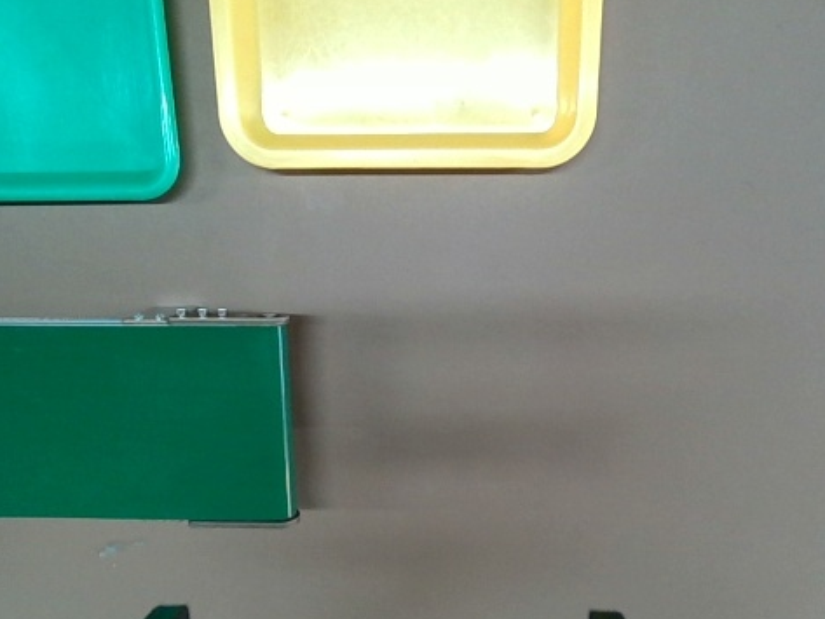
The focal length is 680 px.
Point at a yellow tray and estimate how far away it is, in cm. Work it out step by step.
Location: (356, 63)
Edge pixels: (217, 64), (597, 64)
Size in the image = 597 − 217 = 380 px
Physical size ≈ 26.4 cm
Depth = focal length × physical size ÷ size in the image = 680 × 26.4 ÷ 380 = 47.2 cm
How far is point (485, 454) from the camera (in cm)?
56.5
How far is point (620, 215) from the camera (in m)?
0.512
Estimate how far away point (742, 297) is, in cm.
52.8
